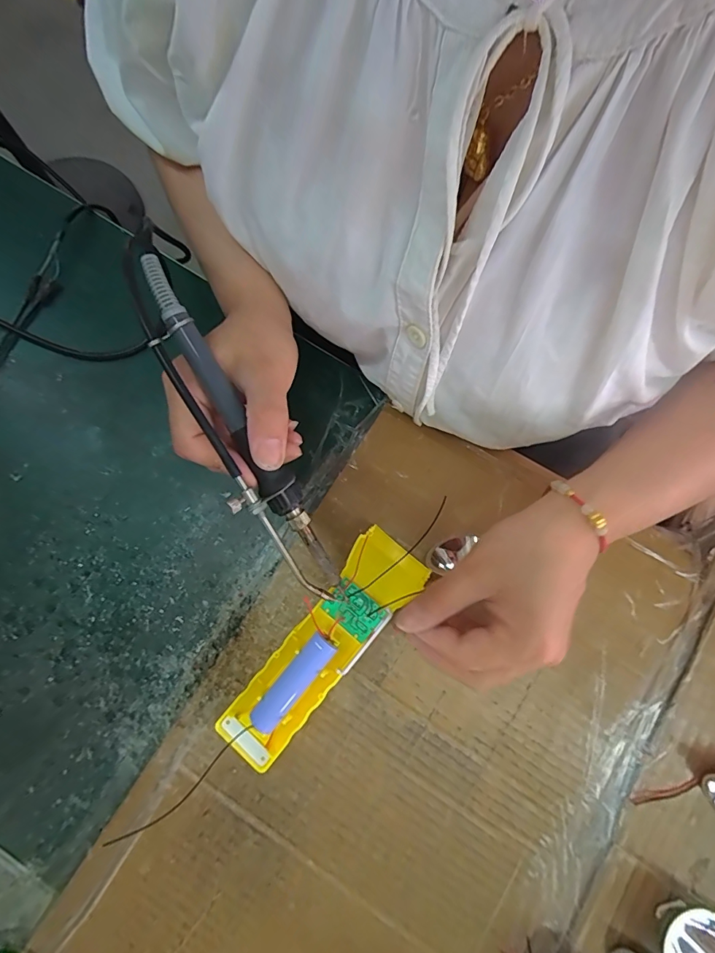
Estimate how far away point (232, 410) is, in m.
0.22
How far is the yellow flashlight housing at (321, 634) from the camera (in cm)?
27.5
